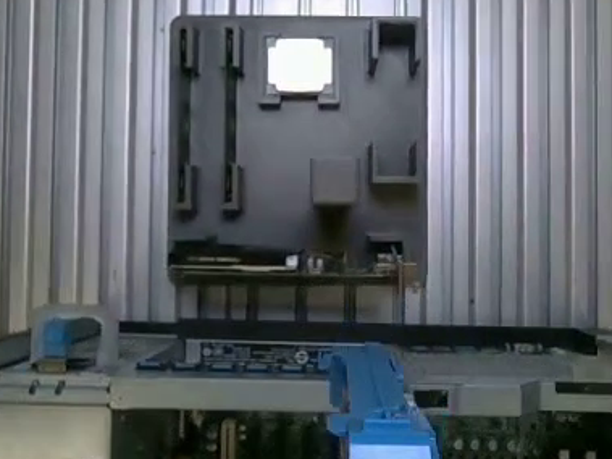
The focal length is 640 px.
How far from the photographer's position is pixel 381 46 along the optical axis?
0.513 m

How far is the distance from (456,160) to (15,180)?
0.357 m

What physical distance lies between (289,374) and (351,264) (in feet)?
0.388

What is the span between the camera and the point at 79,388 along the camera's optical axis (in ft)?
1.134

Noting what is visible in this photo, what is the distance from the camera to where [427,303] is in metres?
0.509

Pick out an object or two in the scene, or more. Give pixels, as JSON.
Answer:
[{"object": "disk", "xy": [378, 414]}]

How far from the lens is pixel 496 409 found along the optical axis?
0.339 metres

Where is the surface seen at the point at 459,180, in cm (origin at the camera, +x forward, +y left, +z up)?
(51.2, -12.5, 4.0)

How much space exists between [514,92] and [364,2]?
0.472 feet

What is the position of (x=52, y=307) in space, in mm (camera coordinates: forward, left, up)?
(375, 147, -46)

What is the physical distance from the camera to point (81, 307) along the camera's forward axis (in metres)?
0.378

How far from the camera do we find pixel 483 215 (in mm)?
510

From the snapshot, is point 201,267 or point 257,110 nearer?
point 201,267

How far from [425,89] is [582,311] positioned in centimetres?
22.1

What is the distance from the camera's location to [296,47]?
1.645ft

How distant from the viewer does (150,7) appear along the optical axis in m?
0.528

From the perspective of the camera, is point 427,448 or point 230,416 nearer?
point 427,448

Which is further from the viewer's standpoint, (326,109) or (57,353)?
(326,109)
